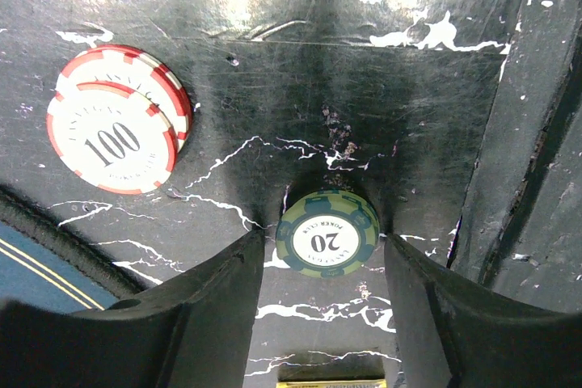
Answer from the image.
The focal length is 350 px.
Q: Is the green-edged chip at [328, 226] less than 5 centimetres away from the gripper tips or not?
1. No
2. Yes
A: 2
